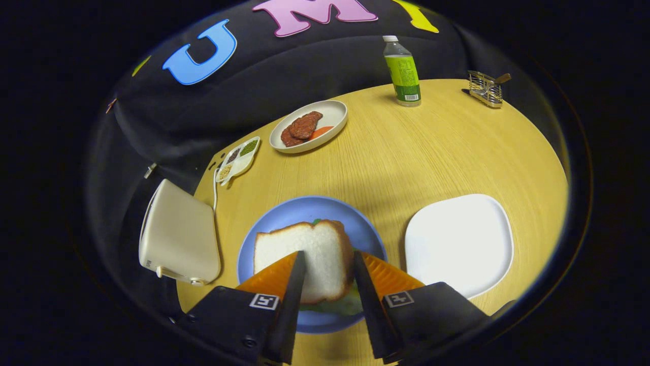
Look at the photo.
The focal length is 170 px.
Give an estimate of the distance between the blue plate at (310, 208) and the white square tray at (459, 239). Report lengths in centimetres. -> roughly 19.2 centimeters
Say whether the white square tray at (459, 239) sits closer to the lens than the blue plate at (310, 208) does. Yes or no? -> Yes
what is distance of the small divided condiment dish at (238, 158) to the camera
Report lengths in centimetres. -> I'd say 41.6 centimeters.
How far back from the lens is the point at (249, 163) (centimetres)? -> About 37.6 centimeters.
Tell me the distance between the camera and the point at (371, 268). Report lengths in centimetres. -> Its depth is about 11.1 centimeters.
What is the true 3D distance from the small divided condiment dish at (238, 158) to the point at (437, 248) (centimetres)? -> 49.3 centimeters
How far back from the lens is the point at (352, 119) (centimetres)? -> The depth is 34.2 centimeters.
